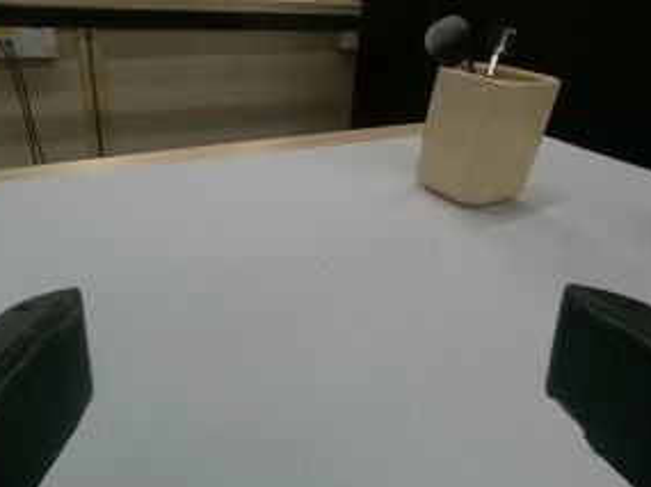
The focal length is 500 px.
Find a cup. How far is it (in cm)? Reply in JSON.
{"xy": [489, 110], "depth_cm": 39.5}
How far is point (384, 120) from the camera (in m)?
1.536
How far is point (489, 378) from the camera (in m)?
0.258
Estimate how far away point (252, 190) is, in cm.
44.2
